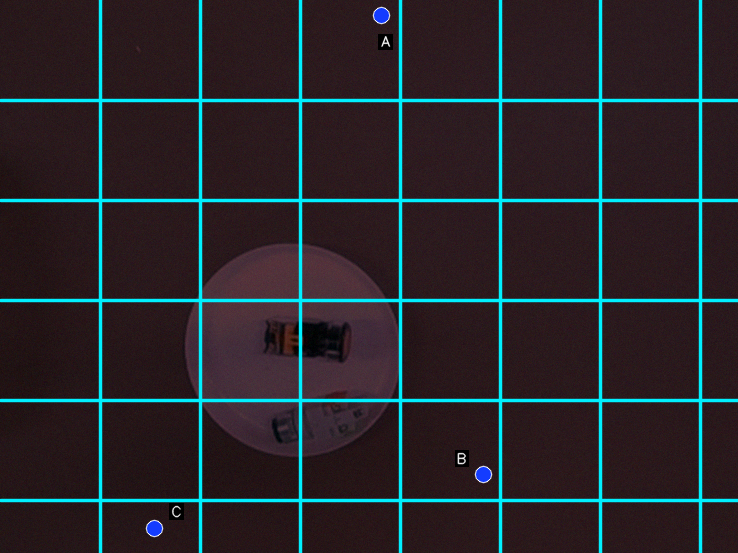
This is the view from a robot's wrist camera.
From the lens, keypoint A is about 59.4 cm away.
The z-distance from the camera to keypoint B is 61.9 cm.
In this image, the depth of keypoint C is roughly 65.0 cm.
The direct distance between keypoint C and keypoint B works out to 30.7 cm.
